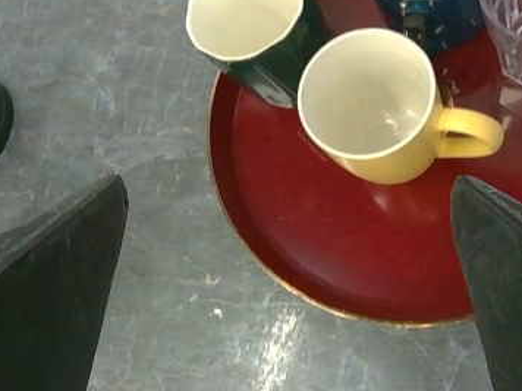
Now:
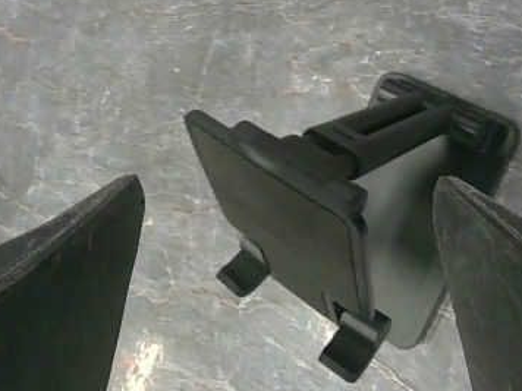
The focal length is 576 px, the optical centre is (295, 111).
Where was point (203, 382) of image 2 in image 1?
out of view
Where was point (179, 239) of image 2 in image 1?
out of view
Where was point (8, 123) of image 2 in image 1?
out of view
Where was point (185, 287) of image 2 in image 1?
out of view
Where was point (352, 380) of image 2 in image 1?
out of view
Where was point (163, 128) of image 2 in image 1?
out of view
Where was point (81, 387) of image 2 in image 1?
on the gripper
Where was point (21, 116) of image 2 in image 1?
out of view
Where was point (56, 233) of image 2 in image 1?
on the gripper
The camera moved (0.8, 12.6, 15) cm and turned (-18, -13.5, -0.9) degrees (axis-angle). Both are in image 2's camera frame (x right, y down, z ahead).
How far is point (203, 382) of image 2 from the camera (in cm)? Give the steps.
Same point in image 1: out of view, so can't triangulate
Estimated depth ≈ 32.7 cm
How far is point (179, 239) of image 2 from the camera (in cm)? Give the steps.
Same point in image 1: out of view, so can't triangulate
Estimated depth ≈ 34.5 cm
